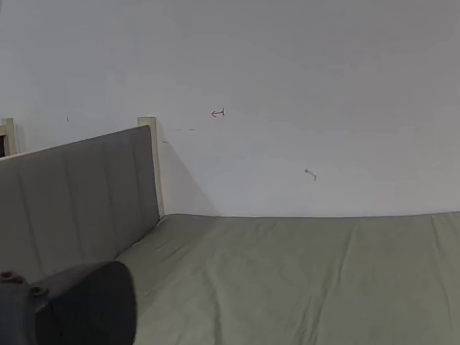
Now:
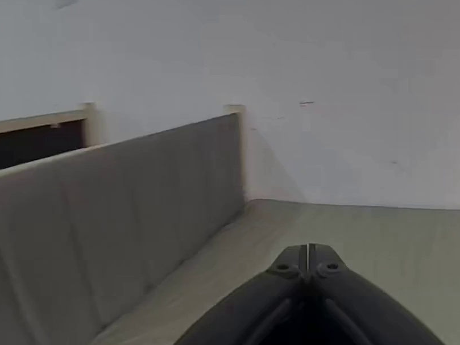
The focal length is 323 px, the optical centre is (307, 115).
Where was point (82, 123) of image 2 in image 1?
[3, 140]
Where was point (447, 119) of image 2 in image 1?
[360, 125]
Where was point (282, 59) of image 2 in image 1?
[191, 69]
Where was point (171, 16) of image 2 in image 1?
[85, 27]
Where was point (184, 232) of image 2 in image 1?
[89, 248]
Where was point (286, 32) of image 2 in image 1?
[195, 41]
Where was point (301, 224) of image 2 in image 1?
[212, 238]
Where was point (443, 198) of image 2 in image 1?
[361, 206]
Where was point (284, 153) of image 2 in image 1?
[196, 165]
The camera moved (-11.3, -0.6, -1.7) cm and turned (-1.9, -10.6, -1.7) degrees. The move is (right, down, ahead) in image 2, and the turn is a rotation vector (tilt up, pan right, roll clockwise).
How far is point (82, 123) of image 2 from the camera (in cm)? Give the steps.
Match in image 1: (3, 140)
Lens distortion: too large to triangulate
Depth by eye ≈ 133.6 cm
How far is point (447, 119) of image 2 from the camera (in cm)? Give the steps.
Match in image 1: (360, 125)
Lens distortion: too large to triangulate
Depth by eye ≈ 109.4 cm
